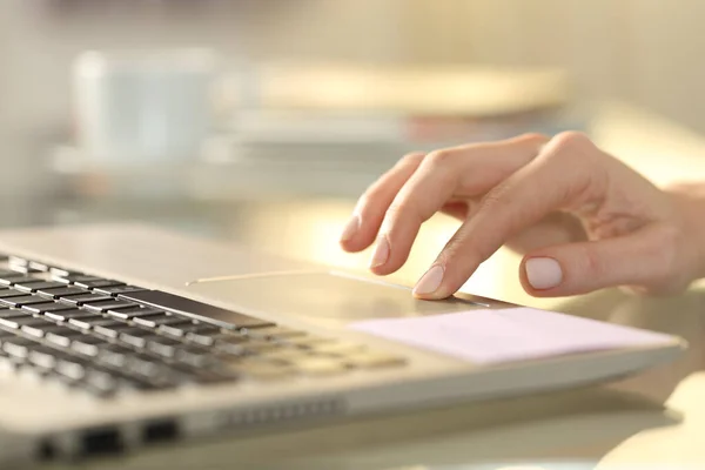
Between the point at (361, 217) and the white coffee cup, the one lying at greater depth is the white coffee cup.
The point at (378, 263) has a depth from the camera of six hundred fifty-one millimetres.
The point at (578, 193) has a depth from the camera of seven hundred sixteen millimetres.
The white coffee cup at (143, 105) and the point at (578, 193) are four hundred seventy-six millimetres apart.
